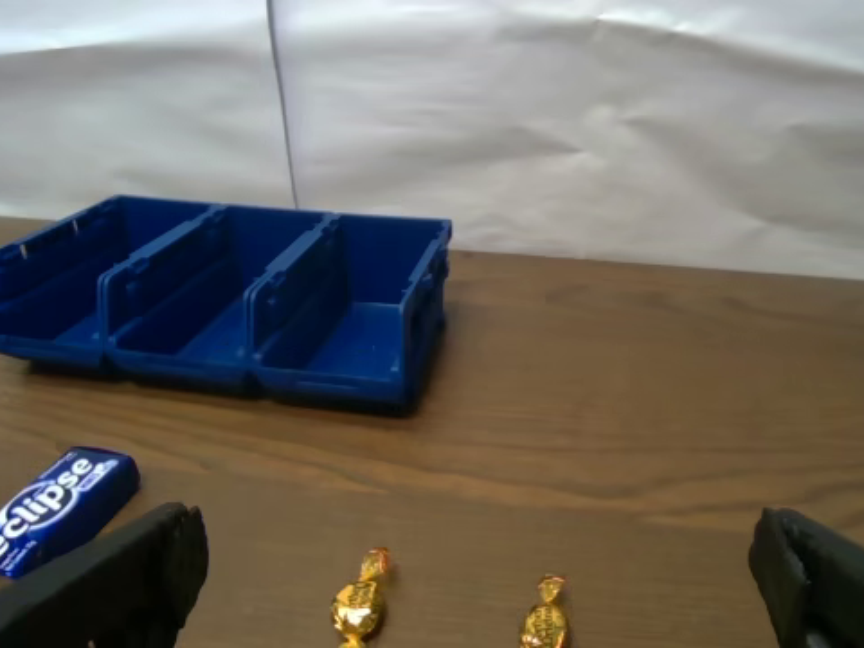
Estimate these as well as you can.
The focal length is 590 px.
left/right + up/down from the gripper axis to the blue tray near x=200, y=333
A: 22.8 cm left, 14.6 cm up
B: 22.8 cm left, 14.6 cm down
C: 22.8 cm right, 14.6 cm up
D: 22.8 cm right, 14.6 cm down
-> B
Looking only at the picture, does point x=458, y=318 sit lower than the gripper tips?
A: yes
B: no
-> B
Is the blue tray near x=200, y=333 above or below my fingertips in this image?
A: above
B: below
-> A
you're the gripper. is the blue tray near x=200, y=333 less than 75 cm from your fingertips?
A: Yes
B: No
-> A
